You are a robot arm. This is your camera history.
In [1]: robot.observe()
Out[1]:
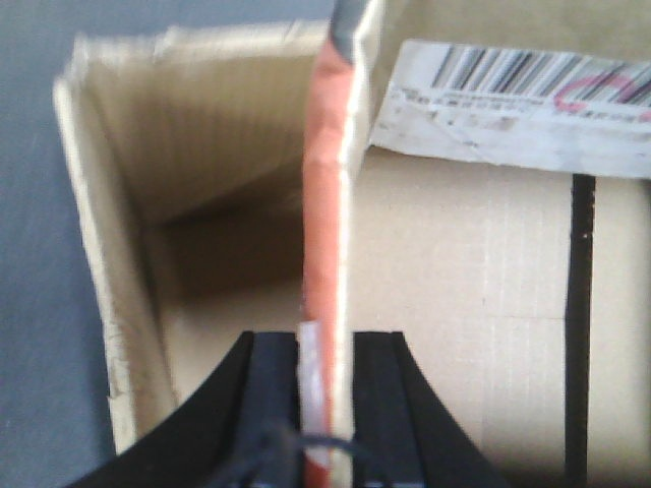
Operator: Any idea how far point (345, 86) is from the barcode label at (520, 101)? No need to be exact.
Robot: 79 millimetres
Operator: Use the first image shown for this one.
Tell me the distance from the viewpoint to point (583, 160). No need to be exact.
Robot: 195 millimetres
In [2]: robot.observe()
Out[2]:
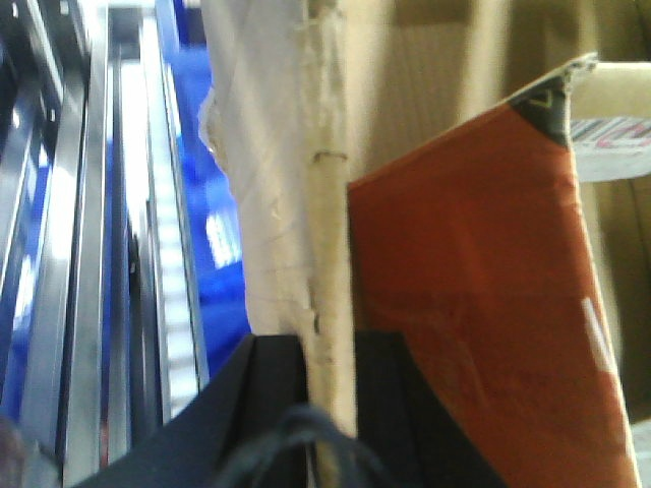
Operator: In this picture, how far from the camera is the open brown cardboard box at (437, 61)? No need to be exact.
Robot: 306 millimetres
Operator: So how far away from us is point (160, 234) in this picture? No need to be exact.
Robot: 529 millimetres
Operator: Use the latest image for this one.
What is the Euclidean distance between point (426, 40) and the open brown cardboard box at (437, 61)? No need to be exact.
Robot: 15 millimetres
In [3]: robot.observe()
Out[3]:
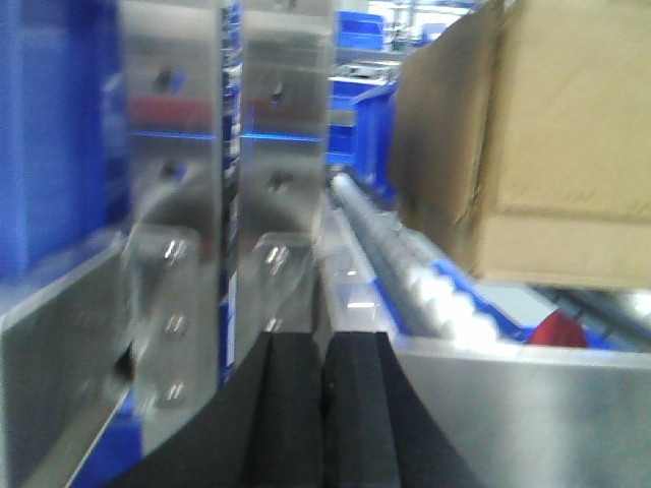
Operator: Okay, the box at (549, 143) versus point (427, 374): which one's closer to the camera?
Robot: point (427, 374)
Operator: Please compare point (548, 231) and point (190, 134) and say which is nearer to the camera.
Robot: point (190, 134)
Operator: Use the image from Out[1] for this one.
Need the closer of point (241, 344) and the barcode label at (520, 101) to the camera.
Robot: point (241, 344)
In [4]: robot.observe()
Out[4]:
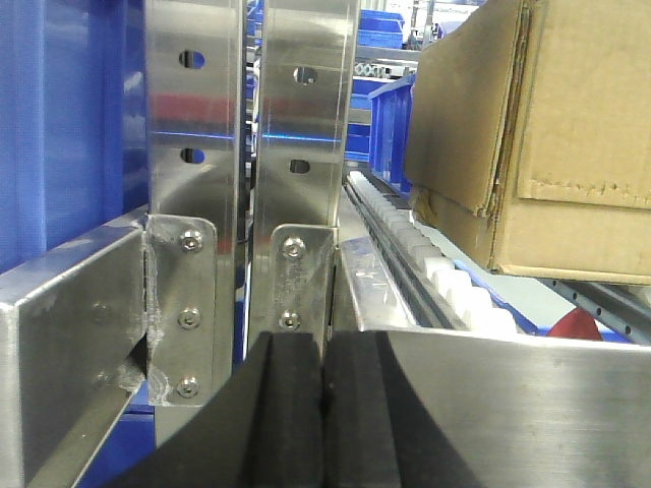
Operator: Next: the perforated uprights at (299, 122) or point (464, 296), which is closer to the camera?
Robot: the perforated uprights at (299, 122)
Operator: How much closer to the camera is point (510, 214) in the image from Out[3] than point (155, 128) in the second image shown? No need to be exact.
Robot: 298 millimetres
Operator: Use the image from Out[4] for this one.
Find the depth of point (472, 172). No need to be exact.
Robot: 371 millimetres
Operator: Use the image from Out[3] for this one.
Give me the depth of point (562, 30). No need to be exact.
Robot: 314 millimetres
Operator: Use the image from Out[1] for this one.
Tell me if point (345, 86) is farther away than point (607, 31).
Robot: no
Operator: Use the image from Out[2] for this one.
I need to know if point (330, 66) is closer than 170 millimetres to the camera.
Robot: yes
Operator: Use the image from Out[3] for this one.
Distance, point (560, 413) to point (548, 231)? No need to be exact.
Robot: 169 millimetres
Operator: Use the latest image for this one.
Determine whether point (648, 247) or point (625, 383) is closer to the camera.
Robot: point (625, 383)
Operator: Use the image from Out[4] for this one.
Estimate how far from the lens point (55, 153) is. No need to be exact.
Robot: 230 millimetres
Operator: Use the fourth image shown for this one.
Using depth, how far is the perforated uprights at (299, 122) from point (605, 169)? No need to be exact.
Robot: 197 millimetres
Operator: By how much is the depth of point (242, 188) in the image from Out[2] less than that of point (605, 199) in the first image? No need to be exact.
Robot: 75 millimetres
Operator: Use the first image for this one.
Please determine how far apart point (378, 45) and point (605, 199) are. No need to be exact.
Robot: 193 millimetres
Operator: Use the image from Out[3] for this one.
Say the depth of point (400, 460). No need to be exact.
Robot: 74 millimetres
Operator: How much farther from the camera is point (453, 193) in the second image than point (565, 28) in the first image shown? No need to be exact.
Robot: 22 millimetres
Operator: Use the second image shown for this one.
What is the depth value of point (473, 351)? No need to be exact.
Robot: 154 millimetres
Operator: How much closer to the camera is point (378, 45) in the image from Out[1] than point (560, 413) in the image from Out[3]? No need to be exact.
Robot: 100 millimetres
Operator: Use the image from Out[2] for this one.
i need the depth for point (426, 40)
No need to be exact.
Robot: 307 millimetres
